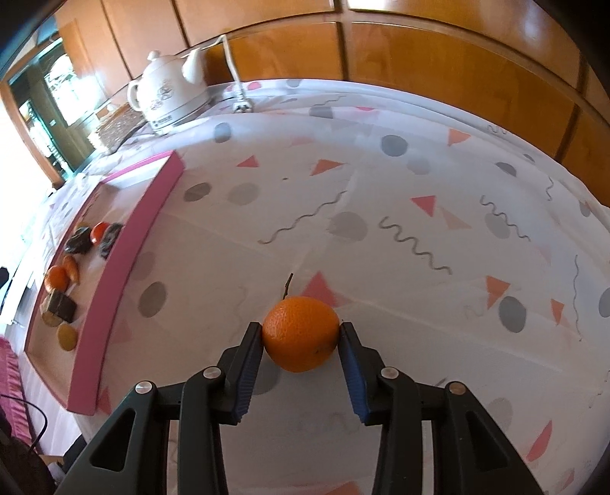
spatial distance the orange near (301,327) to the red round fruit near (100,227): 254 mm
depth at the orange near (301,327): 106 mm
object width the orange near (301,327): 39 mm
